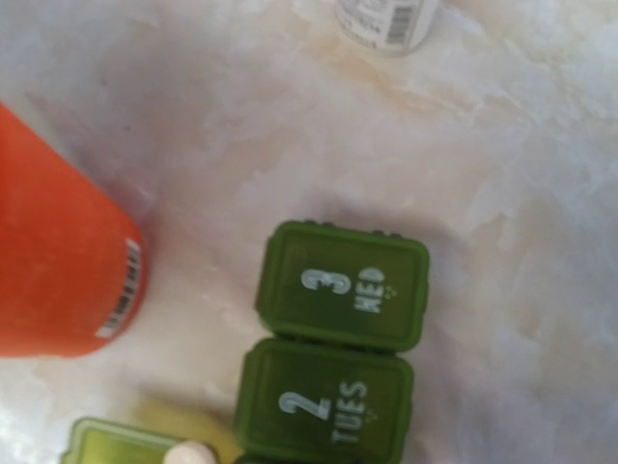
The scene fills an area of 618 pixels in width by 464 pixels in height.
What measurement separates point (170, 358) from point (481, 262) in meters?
0.10

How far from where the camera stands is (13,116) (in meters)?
0.08

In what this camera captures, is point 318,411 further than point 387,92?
No

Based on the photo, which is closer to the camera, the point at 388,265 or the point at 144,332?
the point at 388,265

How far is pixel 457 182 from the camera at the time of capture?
0.505ft

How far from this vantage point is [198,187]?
0.15 m

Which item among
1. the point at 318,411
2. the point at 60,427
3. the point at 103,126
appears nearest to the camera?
the point at 318,411

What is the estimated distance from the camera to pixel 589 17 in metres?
0.17

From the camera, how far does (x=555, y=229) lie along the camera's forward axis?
0.492 feet

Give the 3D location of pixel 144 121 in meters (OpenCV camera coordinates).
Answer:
(-0.054, -0.037, 0.159)

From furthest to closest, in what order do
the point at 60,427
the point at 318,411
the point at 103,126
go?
1. the point at 103,126
2. the point at 60,427
3. the point at 318,411

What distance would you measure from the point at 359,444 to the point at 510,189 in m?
0.09

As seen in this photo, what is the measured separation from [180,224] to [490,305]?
3.87 inches

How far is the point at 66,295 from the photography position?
0.10 m

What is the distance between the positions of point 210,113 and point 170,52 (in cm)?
3.0

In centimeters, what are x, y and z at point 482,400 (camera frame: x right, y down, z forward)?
(5.3, 5.0, 13.7)

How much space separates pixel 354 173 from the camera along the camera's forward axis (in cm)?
15.4

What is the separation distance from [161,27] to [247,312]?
0.354ft

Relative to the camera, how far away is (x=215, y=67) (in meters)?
0.16

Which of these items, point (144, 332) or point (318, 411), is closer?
point (318, 411)

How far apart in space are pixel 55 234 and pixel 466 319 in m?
0.11

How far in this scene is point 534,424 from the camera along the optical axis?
0.14 meters

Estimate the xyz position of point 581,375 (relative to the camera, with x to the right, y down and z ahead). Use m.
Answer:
(0.087, 0.045, 0.138)
